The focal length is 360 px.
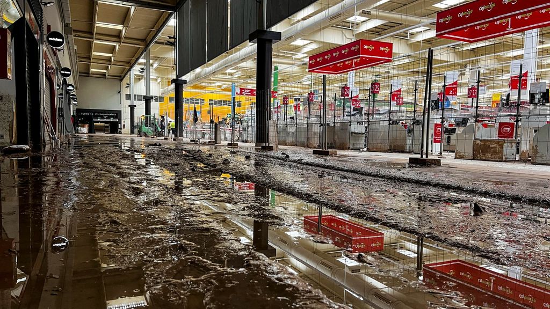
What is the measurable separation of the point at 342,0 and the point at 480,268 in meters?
10.8

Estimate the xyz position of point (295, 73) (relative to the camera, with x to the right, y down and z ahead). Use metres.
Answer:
(1.48, -5.77, 26.03)

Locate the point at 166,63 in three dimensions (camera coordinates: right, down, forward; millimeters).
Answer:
(-8584, -7228, 28797)

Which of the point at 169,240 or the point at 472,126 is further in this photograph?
the point at 472,126

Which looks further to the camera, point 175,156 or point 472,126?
point 472,126

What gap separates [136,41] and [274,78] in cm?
1007

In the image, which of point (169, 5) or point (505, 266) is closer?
point (505, 266)

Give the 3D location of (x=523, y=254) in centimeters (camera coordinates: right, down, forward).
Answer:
(91, 37, 133)

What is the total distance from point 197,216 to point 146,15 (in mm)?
20024

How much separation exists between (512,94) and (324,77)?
10111 mm

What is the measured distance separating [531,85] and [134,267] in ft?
32.4

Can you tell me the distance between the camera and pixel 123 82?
126 ft

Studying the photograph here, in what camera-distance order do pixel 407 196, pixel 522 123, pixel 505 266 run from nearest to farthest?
pixel 505 266 → pixel 407 196 → pixel 522 123

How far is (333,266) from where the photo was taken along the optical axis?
1.12 m

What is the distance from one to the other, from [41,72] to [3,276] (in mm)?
9138

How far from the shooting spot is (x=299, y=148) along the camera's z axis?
11.6 m

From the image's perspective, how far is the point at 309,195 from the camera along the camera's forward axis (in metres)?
2.44

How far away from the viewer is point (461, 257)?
50.2 inches

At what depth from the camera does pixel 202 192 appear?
2.43 m

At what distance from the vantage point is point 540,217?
204cm

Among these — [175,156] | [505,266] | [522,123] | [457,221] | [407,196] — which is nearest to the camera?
[505,266]

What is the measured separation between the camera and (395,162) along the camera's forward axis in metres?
5.81

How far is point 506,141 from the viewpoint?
8336mm
